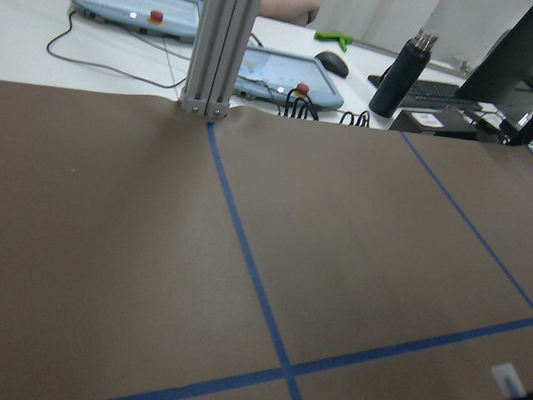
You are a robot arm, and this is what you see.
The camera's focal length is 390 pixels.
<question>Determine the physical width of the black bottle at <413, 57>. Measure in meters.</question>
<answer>Around 0.067 m</answer>
